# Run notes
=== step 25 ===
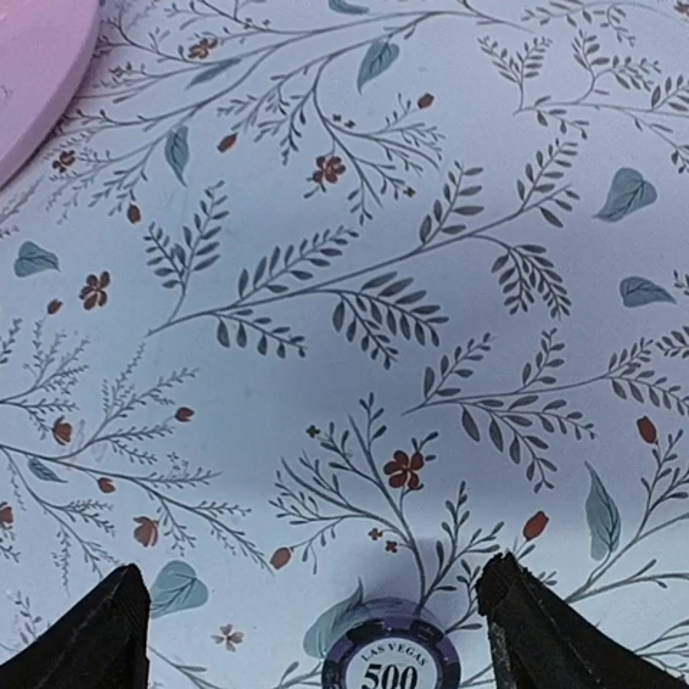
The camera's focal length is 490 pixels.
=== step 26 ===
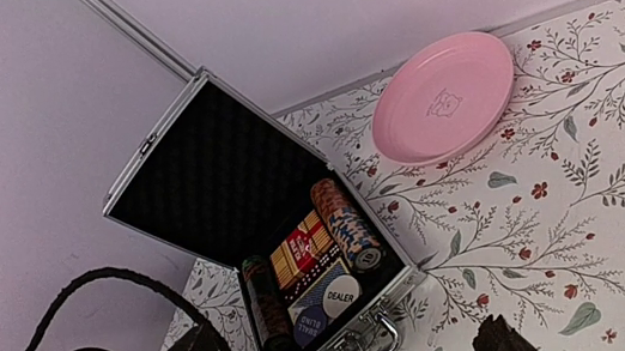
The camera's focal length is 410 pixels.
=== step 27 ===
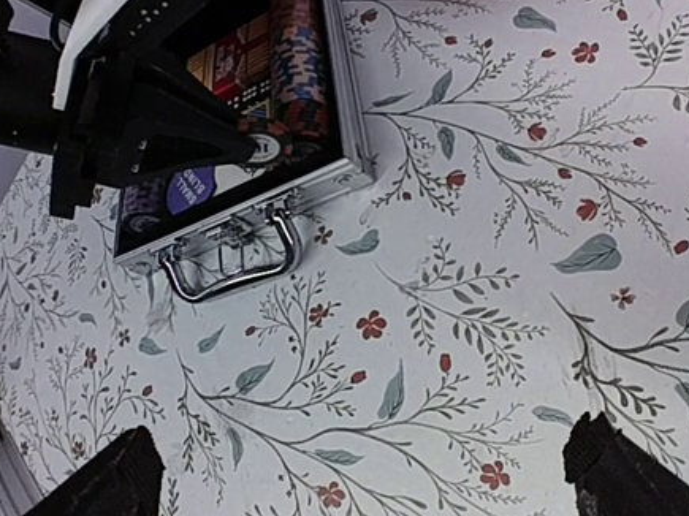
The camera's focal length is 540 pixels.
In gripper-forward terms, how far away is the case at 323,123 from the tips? 0.245 meters
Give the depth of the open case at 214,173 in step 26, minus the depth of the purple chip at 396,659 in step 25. 0.338 meters
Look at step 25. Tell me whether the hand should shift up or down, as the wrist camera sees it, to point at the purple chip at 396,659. down
